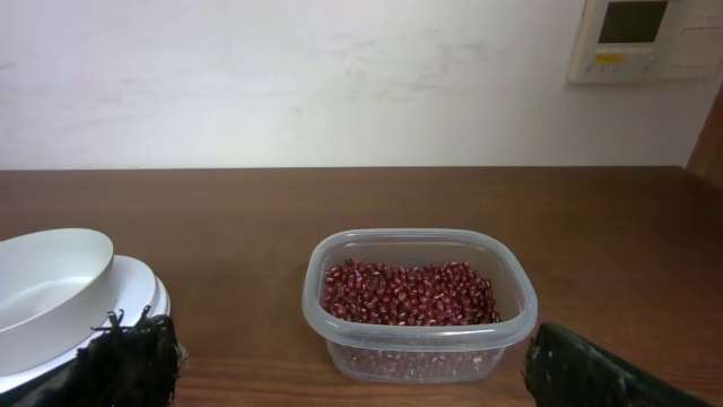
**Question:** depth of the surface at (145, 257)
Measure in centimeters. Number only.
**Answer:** 41.4

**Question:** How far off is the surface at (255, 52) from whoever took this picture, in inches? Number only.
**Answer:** 21.6

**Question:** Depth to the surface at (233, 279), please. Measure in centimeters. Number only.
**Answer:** 38.0

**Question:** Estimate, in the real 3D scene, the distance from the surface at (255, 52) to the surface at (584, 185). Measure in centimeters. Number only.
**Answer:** 54.2

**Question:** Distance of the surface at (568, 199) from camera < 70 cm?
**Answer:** yes

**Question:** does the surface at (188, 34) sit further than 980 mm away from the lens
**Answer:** no

